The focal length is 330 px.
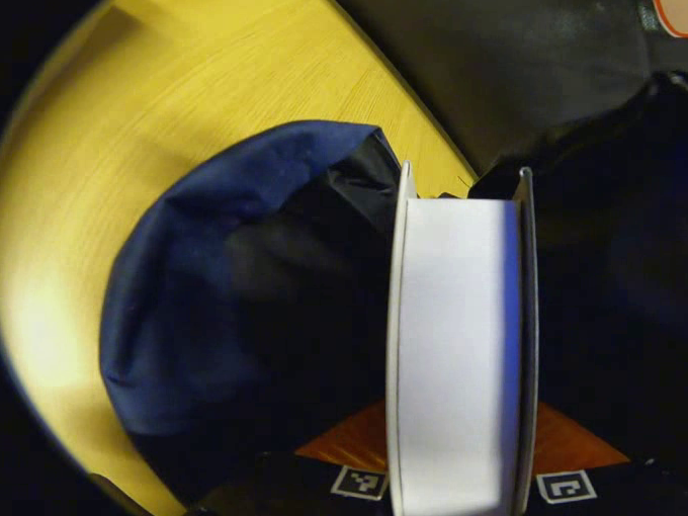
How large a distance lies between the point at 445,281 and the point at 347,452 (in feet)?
0.222

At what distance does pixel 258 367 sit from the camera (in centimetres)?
14.4

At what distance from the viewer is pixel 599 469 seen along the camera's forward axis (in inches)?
1.86

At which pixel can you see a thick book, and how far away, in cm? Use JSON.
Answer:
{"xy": [459, 340], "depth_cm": 7.1}

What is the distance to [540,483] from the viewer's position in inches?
2.02

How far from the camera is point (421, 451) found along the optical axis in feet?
0.225

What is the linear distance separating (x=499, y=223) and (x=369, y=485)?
3.47 inches

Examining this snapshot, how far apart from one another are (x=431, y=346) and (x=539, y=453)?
0.166 feet

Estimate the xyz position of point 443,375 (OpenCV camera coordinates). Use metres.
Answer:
(0.022, 0.033, 0.071)

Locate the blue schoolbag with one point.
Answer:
(167, 289)

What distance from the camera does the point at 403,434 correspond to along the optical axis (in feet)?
0.234

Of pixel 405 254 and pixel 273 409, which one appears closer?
pixel 405 254

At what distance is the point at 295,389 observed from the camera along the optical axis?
0.481 feet

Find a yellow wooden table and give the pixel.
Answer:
(152, 67)

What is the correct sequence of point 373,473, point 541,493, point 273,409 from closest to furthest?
point 541,493, point 373,473, point 273,409

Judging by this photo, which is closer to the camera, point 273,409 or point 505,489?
point 505,489

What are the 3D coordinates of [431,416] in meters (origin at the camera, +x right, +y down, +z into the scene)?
(0.018, 0.045, 0.070)

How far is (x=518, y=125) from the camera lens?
375 mm

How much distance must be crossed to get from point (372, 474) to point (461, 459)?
0.084 ft

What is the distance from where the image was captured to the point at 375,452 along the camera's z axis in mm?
82
